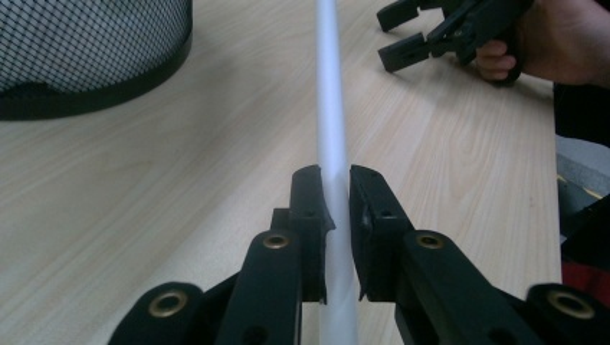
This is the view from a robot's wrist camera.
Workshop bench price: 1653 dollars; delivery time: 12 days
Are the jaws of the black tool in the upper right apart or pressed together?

Apart

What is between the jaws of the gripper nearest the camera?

A long white tube

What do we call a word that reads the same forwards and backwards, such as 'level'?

A word that reads the same in both directions is called a palindrome.

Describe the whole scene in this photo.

A black gripper reaches over a light wood-grain table, with a long white tube between its jaws. A black mesh container stands at the upper left. At the upper right, a person's hand holds another black gripper.

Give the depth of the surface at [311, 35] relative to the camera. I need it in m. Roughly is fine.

0.31 meters

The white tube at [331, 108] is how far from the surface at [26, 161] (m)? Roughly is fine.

0.16 meters

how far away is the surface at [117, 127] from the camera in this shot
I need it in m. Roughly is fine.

0.19 meters

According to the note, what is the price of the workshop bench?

The workshop bench costs 1653 dollars.

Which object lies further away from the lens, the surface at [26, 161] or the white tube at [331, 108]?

The surface at [26, 161]

